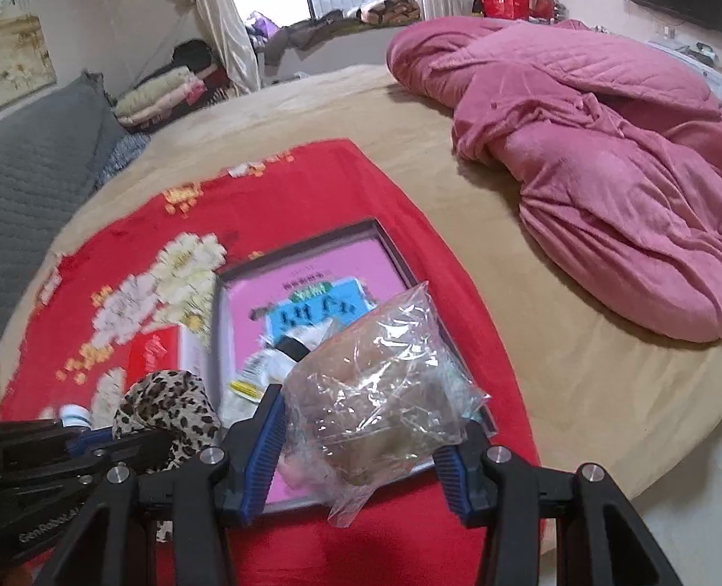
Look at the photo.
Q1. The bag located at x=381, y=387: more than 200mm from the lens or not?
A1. no

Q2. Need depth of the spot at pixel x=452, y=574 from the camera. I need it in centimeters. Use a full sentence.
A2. The camera is separated from the spot at pixel x=452, y=574 by 17cm.

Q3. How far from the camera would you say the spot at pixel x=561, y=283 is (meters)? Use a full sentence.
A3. Relative to the camera, the spot at pixel x=561, y=283 sits at a depth of 0.34m.

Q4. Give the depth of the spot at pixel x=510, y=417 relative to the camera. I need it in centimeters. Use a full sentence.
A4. Looking through the camera, the spot at pixel x=510, y=417 is about 25cm away.

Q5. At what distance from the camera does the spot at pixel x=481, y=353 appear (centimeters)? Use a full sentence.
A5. The spot at pixel x=481, y=353 has a depth from the camera of 29cm.

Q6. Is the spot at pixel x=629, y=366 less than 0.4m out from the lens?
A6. yes

